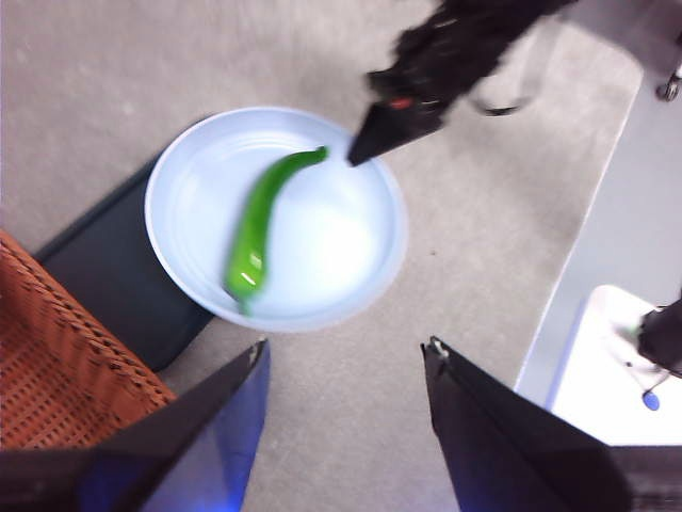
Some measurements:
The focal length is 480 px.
Estimate depth: point 179,273. Roughly is fine. Reply in plain English.
The camera's distance to point 179,273 comes out to 413 millimetres.
What's the range from the camera to point 373,239? Roughly is fine. Reply in plain English.
Measured from the camera, point 373,239 is 507 millimetres away.
How far is point 30,98 from where the picture was taken? Roughly is fine. Reply in plain English.
Point 30,98 has a depth from the camera of 539 millimetres.
